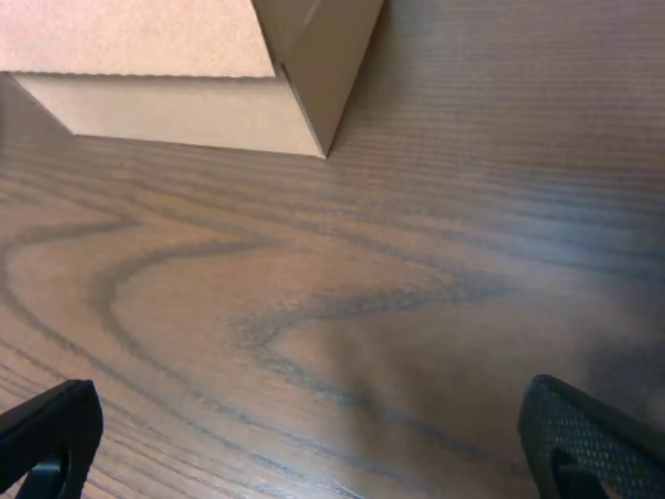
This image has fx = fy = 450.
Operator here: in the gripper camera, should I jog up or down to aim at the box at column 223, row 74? Up
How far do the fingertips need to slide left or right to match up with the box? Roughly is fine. 34 millimetres to the left
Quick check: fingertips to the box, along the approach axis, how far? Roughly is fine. Approx. 123 millimetres
